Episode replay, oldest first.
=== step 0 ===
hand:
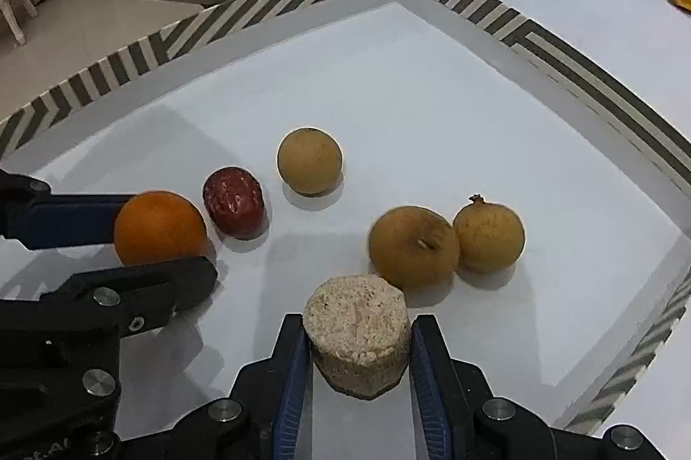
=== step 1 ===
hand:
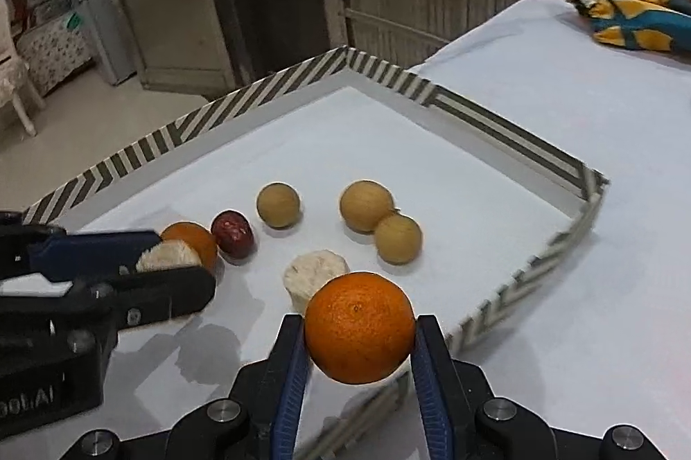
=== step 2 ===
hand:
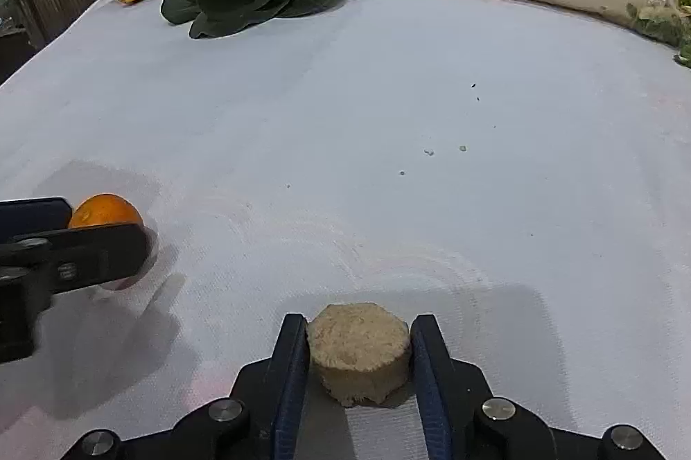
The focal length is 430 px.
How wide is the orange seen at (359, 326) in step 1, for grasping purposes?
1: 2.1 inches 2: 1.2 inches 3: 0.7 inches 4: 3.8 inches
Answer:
2
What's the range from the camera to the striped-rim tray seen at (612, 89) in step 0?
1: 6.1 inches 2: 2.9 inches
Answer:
1
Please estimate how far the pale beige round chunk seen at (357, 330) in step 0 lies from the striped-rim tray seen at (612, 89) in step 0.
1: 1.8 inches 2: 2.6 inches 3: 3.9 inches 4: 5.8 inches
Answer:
4
